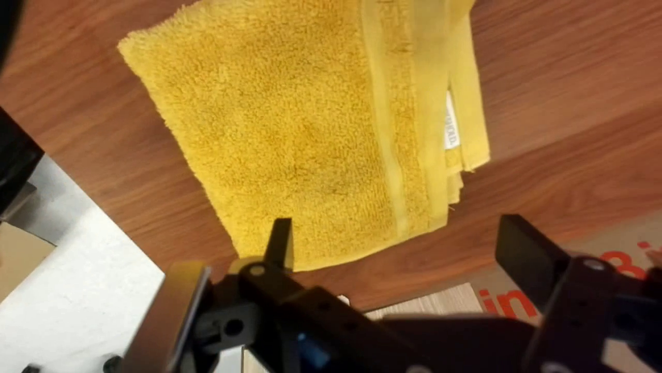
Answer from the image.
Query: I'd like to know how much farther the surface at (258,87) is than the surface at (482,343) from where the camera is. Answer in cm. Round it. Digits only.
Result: 13
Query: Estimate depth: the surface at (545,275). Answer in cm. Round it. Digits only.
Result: 13
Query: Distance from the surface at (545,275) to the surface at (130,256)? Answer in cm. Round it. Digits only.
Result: 128
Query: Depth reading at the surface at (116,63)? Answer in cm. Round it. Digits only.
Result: 22
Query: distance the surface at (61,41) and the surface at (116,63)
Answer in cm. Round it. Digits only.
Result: 3
